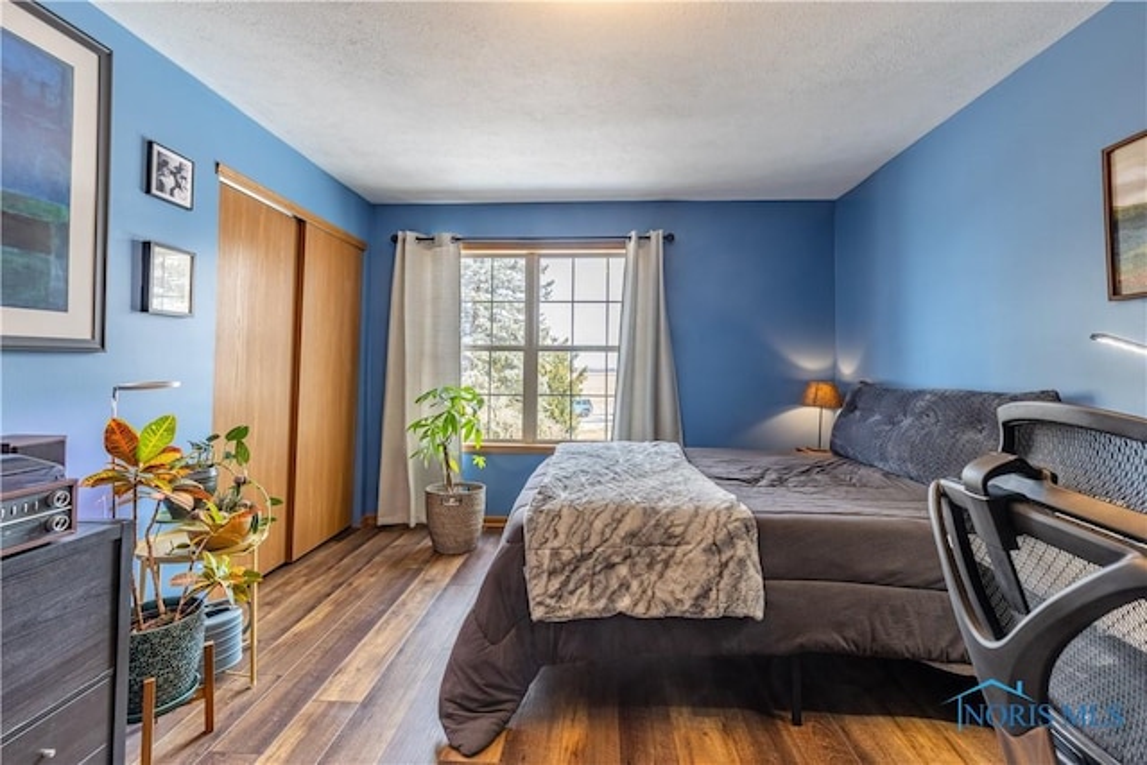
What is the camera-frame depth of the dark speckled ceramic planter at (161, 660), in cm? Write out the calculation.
Edge pixels: (202, 599), (129, 723)
Real span parallel to the image plane ≈ 43.1 cm
Span in pixels = √((202 − 129)² + (723 − 599)²) = 144 px
Focal length ≈ 500 px
Depth = focal length × real span ÷ span in pixels = 500 × 43.1 ÷ 144 = 149.7 cm
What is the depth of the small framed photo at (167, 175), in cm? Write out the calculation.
Edge pixels: (148, 140), (191, 210)
Real span parallel to the image plane ≈ 33.4 cm
Span in pixels = √((191 − 148)² + (210 − 140)²) = 82 px
Depth = focal length × real span ÷ span in pixels = 500 × 33.4 ÷ 82 = 203.7 cm
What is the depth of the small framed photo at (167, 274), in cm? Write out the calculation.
Edge pixels: (167, 245), (167, 316)
Real span parallel to the image plane ≈ 28.8 cm
Span in pixels = 316 − 245 = 71 px
Depth = focal length × real span ÷ span in pixels = 500 × 28.8 ÷ 71 = 202.8 cm
